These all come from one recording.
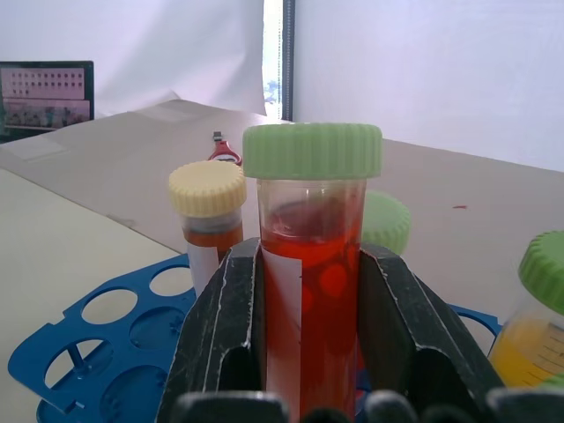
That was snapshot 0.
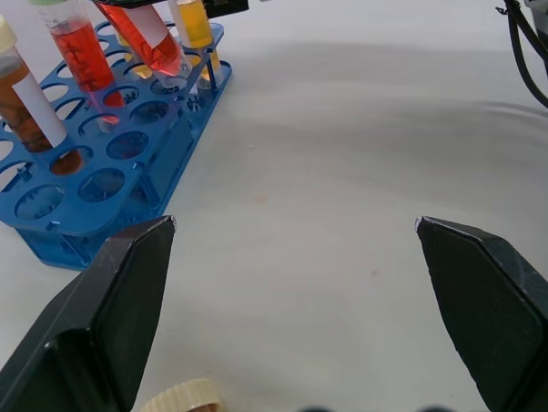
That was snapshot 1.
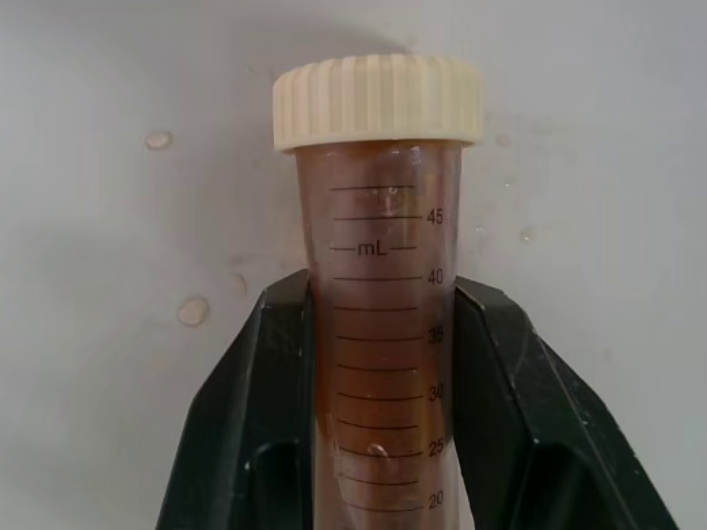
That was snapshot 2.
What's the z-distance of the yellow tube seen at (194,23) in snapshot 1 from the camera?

11.7 inches

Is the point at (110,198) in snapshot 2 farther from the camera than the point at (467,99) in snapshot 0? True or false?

false

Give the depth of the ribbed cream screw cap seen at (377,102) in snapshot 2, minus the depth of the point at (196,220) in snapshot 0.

-2.7 inches

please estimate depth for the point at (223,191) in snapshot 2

4.3 inches

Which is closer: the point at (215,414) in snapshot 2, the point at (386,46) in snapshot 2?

the point at (215,414) in snapshot 2

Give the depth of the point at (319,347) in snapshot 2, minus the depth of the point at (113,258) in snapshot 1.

0.8 inches

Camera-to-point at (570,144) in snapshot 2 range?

4.3 inches

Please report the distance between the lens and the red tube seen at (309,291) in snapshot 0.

3.1 inches

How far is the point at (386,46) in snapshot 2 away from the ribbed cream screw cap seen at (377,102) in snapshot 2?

1.3 inches

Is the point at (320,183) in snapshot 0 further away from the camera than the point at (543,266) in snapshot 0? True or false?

false

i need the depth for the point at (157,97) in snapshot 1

10.4 inches

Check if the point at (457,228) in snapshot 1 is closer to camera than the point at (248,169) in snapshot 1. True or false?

true

